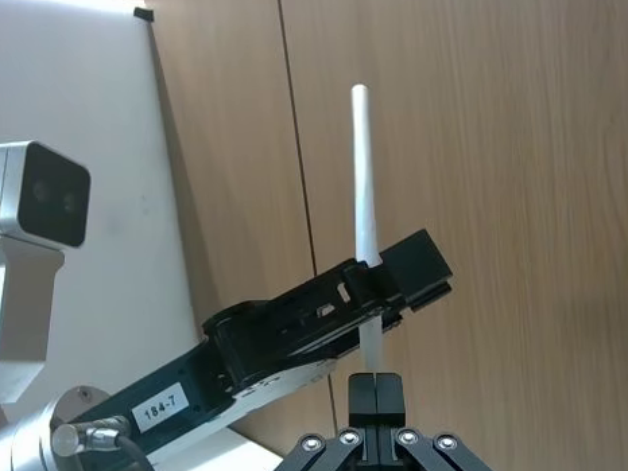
Find the real distance, not the image one, between the spot at (550, 237) and the spot at (202, 224). Report lengths in cm.
Answer: 55.8
Say which is more distant from the camera: the spot at (126, 125) or the spot at (325, 189).
Answer: spot at (126, 125)
Estimate the camera's range to the spot at (337, 39). Report lengths in cm.
Answer: 51.9
Work out how far the spot at (206, 199) is from the camera's viewpoint. Report lengths in cm.
Answer: 79.0
Using depth, how far is the spot at (574, 4) from the spot at (126, 125), in cm?
Answer: 66.5
Estimate how far the spot at (337, 39) lies from the spot at (325, 189) in the physical scene. Report lengths in cm.
Answer: 14.9
Note to self: check how much farther the spot at (202, 224) is from the camera than the spot at (574, 4). Report lengths in cm.
Answer: 48.1
